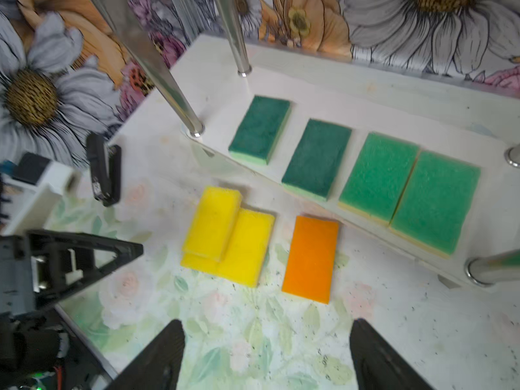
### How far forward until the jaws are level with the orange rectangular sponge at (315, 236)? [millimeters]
227 mm

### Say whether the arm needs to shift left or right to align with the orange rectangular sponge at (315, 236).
right

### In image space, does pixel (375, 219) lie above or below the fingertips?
above

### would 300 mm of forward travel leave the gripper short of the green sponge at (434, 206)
no

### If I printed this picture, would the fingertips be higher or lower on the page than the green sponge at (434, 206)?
lower

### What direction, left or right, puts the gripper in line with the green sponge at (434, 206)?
right

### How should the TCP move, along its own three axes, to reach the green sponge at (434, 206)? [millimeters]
right 205 mm, down 31 mm and forward 171 mm

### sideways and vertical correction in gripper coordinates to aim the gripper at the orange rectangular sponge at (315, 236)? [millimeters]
right 80 mm and down 109 mm

